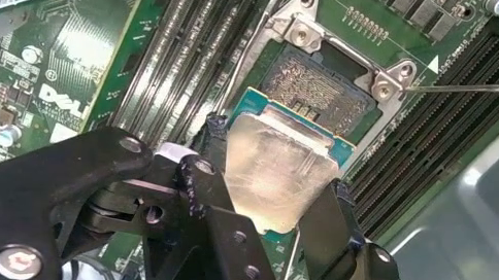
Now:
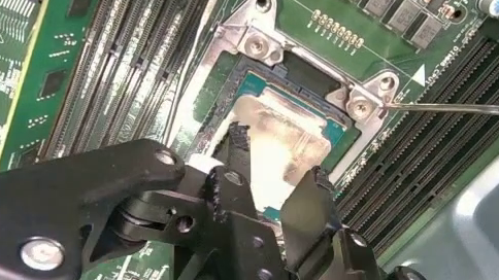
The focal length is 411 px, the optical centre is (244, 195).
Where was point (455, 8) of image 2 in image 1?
[465, 8]
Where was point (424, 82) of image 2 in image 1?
[437, 70]
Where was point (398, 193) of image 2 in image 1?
[412, 166]
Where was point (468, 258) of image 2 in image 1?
[472, 222]
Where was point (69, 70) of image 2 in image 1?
[141, 52]
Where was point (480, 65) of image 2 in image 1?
[485, 56]
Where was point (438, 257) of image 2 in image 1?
[445, 223]
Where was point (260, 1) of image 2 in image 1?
out of view
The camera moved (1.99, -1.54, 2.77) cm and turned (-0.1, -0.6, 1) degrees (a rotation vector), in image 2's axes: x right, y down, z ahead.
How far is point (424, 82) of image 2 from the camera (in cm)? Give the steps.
Same point in image 1: (437, 70)
Lens distortion: small
With the camera's turn undone = (437, 70) rotated by (0.1, 0.6, -1) degrees = (440, 65)
Parallax in y = 65 - 82 = -17 px
Pixels from centre = 65 - 195 = -130 px
Depth = (focal length · move down - pixels from centre · move ahead) / parallax = (411 · (-1.54) - (-130) · 2.77) / (-17) = (-632.94 - (-360.1)) / (-17) = -272.84 / (-17) = 16.0 cm
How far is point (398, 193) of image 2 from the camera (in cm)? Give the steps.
Same point in image 1: (412, 166)
Lens distortion: small
With the camera's turn undone = (412, 166) rotated by (0.1, 0.6, -1) degrees = (417, 162)
Parallax in y = 162 - 193 = -31 px
Pixels from centre = 162 - 195 = -33 px
Depth = (focal length · move down - pixels from centre · move ahead) / parallax = (411 · (-1.54) - (-33) · 2.77) / (-31) = (-632.94 - (-91.41)) / (-31) = -541.53 / (-31) = 17.5 cm
